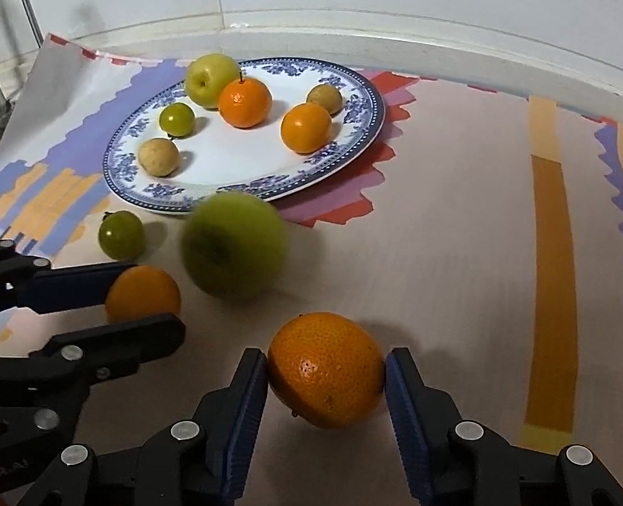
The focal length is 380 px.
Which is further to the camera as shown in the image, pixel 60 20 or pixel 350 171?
pixel 60 20

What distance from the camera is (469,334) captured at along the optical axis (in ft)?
0.526

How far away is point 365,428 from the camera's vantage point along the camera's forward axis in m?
0.139

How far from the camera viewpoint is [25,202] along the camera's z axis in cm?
26.4

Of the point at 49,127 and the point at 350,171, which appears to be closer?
the point at 350,171

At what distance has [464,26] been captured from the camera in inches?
10.57

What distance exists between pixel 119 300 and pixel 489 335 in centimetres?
15.9

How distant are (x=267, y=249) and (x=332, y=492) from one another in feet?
0.315

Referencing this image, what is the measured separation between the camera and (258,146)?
26.5 centimetres

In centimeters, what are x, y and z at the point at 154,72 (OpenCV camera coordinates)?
(-18.6, -21.1, 38.8)

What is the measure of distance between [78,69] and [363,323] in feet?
1.547

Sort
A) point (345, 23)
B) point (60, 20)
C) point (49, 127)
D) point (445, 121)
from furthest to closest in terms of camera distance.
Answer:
point (60, 20) → point (49, 127) → point (345, 23) → point (445, 121)

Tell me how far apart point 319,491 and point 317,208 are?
0.150 m

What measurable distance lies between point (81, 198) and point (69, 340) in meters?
0.192

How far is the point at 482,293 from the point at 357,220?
79 mm

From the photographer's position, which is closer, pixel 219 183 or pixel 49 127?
pixel 219 183

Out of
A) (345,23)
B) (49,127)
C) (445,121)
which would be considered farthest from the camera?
(49,127)

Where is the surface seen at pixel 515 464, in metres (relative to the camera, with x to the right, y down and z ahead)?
(0.042, 0.044, 0.062)

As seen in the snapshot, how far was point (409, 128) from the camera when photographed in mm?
266

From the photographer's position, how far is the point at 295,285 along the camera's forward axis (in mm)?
187

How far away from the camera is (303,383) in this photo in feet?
0.363

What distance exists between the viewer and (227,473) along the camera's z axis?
0.070 m

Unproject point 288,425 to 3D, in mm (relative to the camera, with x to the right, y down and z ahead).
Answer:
(-10, 69, 142)
